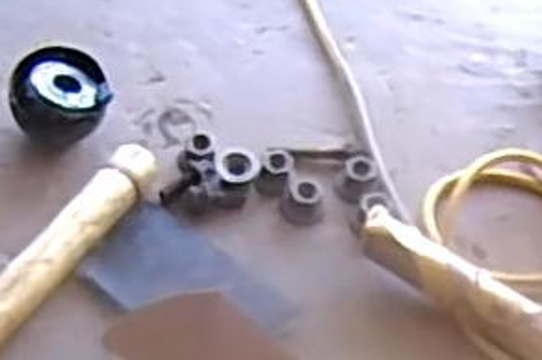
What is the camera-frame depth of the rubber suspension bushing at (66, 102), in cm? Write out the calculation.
Edges: (7, 94), (113, 95)
True size parallel to the image plane ≈ 7.6 cm
Size in pixels = √((113 - 7)² + (95 - 94)²) = 106 px
Focal length ≈ 1110 px
Distance = focal length × true size / size in pixels = 1110 × 7.6 / 106 = 79.6 cm
